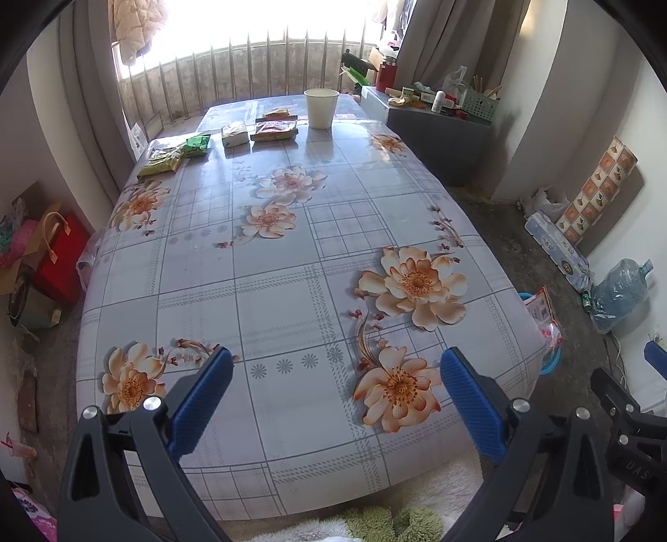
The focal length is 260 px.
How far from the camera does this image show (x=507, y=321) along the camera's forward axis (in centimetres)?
25.8

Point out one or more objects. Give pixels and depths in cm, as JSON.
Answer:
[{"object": "white paper cup", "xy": [321, 107], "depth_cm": 43.6}, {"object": "red-orange packet", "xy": [275, 129], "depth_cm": 43.5}, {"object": "white packet", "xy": [234, 136], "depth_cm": 41.2}, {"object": "yellow-green packet", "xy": [161, 163], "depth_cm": 36.9}, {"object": "flowered table", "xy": [292, 292], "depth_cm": 26.4}, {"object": "green packet", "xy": [196, 145], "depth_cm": 39.9}]

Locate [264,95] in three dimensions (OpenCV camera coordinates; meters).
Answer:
(-0.574, -1.519, 1.647)

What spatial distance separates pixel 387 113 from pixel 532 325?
89.1cm

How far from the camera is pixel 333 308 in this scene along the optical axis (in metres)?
0.258

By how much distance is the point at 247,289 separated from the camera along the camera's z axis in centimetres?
26.3

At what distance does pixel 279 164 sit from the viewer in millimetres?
394

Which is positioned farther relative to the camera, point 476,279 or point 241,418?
point 476,279

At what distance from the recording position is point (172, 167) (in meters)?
0.375

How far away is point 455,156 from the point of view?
3.293ft

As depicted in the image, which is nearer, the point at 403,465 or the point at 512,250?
the point at 403,465

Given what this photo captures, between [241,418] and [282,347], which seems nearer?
[241,418]

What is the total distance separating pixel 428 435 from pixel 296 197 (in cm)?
33.3

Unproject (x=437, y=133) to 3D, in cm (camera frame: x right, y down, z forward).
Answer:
(43.5, -62.1, 88.8)

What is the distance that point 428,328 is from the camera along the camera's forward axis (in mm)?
251

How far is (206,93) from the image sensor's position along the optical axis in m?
1.468

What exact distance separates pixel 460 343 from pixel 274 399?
19.3 cm

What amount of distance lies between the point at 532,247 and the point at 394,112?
0.944m
